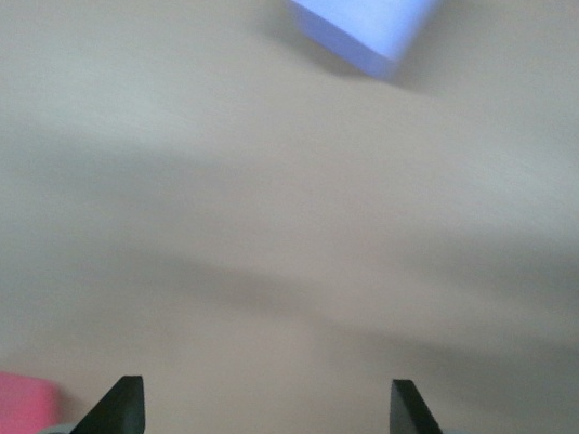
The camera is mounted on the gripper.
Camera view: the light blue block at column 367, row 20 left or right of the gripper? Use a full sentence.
To line up with the light blue block at column 367, row 20, the gripper must shift right.
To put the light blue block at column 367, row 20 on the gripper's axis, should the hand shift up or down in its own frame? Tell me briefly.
Move the gripper up.
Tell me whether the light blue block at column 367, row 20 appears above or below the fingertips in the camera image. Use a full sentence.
In the camera image, the light blue block at column 367, row 20 is above the fingertips.
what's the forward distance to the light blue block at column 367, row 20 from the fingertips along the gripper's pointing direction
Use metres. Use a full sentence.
Depth-wise, along the approach, the light blue block at column 367, row 20 lies in front of the fingers by 0.056 m.
